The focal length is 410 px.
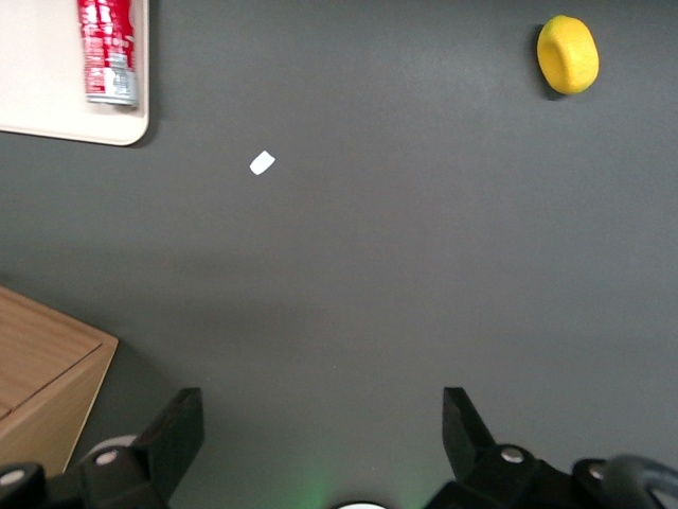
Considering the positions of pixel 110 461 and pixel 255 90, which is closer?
pixel 110 461

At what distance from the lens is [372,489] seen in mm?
630

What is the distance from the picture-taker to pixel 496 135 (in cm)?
50.0

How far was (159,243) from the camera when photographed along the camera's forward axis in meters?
0.529

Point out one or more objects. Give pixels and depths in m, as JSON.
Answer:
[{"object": "tray", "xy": [42, 95], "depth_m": 0.482}]

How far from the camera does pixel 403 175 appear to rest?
510 millimetres

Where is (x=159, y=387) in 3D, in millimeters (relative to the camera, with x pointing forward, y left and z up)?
(582, 264, -190)

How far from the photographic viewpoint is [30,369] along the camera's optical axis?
0.450 metres

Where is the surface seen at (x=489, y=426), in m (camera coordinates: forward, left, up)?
(0.604, -0.217, -0.256)

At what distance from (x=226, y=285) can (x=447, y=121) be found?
0.352 m

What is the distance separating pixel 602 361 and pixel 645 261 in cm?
15.2

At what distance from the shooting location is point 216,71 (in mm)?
478

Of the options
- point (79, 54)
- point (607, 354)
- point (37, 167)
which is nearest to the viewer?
point (79, 54)

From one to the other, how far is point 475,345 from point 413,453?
0.196 metres

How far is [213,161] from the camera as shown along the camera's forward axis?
19.83 inches

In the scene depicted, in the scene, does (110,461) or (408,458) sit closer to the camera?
(110,461)

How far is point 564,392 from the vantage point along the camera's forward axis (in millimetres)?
591

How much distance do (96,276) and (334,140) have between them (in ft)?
1.185
